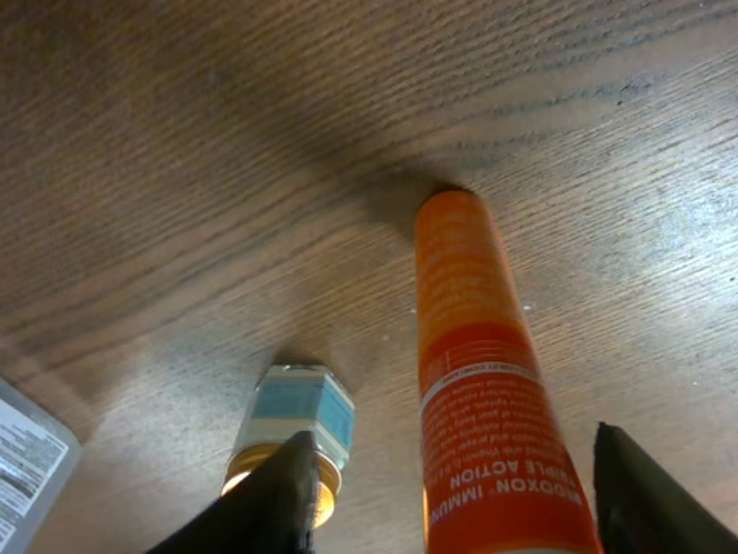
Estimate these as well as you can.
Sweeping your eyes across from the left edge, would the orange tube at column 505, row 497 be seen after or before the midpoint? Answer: After.
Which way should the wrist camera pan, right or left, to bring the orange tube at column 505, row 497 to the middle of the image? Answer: Right.
